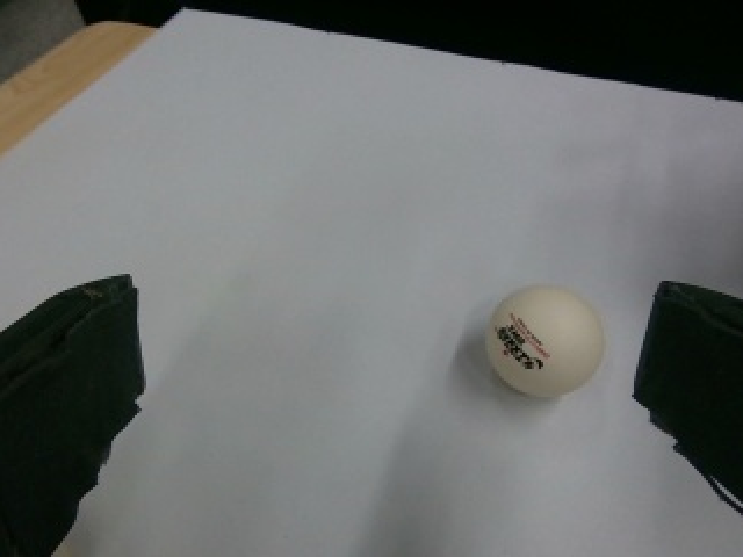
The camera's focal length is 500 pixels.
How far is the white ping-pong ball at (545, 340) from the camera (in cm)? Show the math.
Actual size ≈ 3.7 cm
Edges: (505, 300), (587, 382)
Size in the image = √((587 - 505)² + (382 - 300)²) = 116 px
Distance = focal length · actual size / size in the image = 500 · 3.7 / 116 = 15.9 cm
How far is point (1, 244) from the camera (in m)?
0.246
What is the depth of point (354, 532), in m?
0.162
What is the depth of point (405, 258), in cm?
23.1
